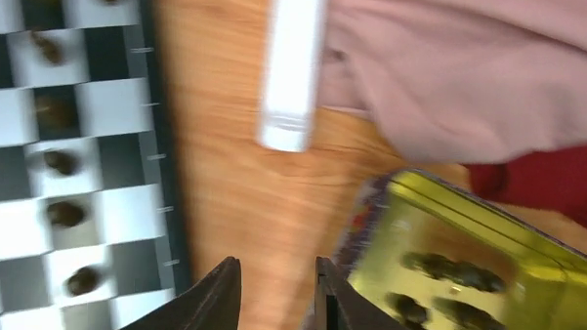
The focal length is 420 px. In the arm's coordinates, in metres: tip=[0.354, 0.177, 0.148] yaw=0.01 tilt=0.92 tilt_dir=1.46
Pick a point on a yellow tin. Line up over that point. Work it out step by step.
Yellow tin: at (509, 256)
Going straight down, the gripper lands at: (254, 250)
Offset right in the image ≈ 0.182 m
Offset up in the image ≈ -0.005 m
Image right, in the arm's axes = (cos(yaw), sin(yaw)) = (cos(0.01), sin(0.01)) = (1.000, 0.010)
Image up, in the arm's axes = (-sin(yaw), cos(yaw)) = (-0.010, 1.000)
Move = offset right * image right + offset up * image up = 0.182 * (1.000, 0.010) + (-0.005) * (-0.010, 1.000) = (0.182, -0.003) m
Target = tip + move = (0.354, 0.177) + (0.182, -0.003) = (0.536, 0.174) m
Length of the move = sqrt(0.182^2 + (-0.003)^2) = 0.182 m
Lined up before the move (within 0.02 m)? 0.182 >= 0.02, so no
